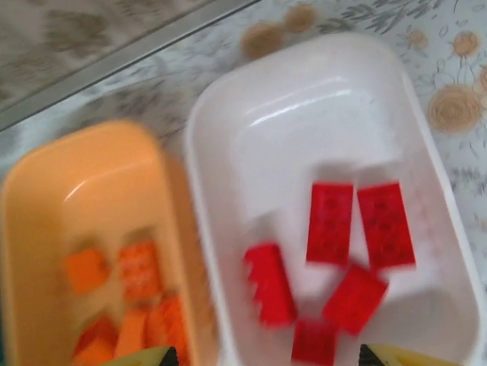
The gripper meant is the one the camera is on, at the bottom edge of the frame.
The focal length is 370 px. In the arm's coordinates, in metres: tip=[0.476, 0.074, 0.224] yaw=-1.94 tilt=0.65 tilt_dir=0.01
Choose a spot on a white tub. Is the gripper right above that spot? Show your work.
White tub: pixel (245, 120)
Going straight down, the gripper lands at: (336, 307)
Gap right in the image ≈ -0.068 m
Gap up in the image ≈ 0.154 m
Image right, in the arm's axes = (cos(yaw), sin(yaw)) = (cos(-1.94), sin(-1.94)) = (-0.361, -0.933)
Image up, in the arm's axes = (-sin(yaw), cos(yaw)) = (0.933, -0.361)
Move = gap right · image right + gap up · image up = -0.068 · (-0.361, -0.933) + 0.154 · (0.933, -0.361) = (0.168, 0.008) m
Target = tip + move = (0.476, 0.074) + (0.168, 0.008) = (0.644, 0.082) m
Distance to move = √(0.168² + 0.008²) = 0.168 m
Lined up (within 0.02 m)? 0.168 ≥ 0.02, so no
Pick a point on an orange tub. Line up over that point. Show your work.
Orange tub: pixel (56, 213)
Going straight down, the gripper lands at: (336, 307)
Gap right in the image ≈ -0.263 m
Gap up in the image ≈ 0.086 m
Image right, in the arm's axes = (cos(yaw), sin(yaw)) = (cos(-1.94), sin(-1.94)) = (-0.361, -0.933)
Image up, in the arm's axes = (-sin(yaw), cos(yaw)) = (0.933, -0.361)
Move = gap right · image right + gap up · image up = -0.263 · (-0.361, -0.933) + 0.086 · (0.933, -0.361) = (0.175, 0.214) m
Target = tip + move = (0.476, 0.074) + (0.175, 0.214) = (0.651, 0.288) m
Distance to move = √(0.175² + 0.214²) = 0.276 m
Lined up before moving (within 0.02 m)? 0.276 ≥ 0.02, so no
